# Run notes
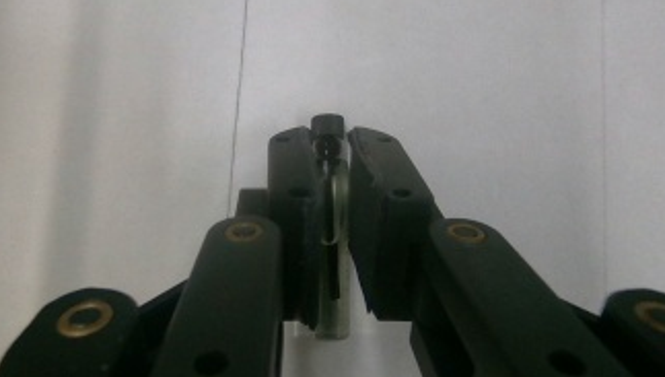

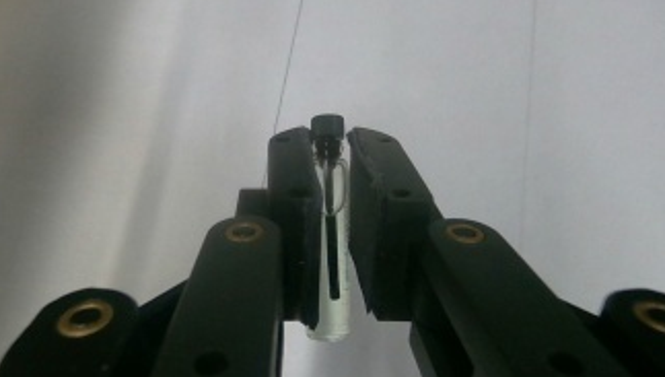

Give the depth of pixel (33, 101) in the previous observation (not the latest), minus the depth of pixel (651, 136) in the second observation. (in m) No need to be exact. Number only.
-0.06
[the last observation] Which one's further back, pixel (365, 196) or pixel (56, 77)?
pixel (56, 77)
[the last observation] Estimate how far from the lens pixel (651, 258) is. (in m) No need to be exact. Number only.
0.16
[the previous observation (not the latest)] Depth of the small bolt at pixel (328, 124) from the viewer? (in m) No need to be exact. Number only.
0.10
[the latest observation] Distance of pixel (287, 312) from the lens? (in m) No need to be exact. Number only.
0.09
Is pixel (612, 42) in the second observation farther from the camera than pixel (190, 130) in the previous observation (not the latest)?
yep
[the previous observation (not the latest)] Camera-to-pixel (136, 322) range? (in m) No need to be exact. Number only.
0.06
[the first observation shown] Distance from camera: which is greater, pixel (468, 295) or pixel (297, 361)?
pixel (297, 361)
